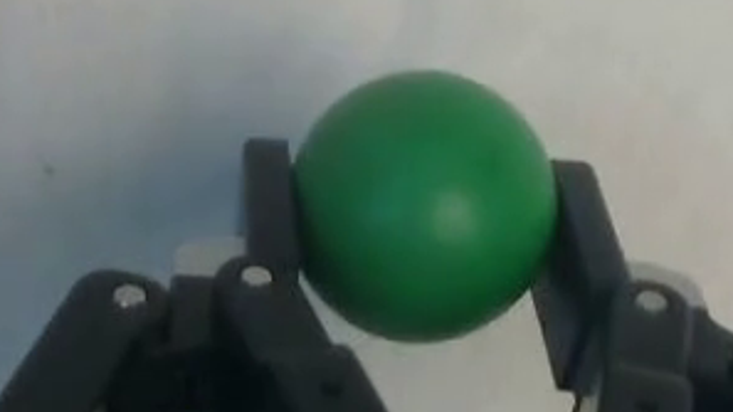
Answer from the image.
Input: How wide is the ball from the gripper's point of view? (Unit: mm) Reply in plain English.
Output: 34 millimeters, roughly.
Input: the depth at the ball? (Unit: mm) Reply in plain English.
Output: The depth is 198 millimeters.
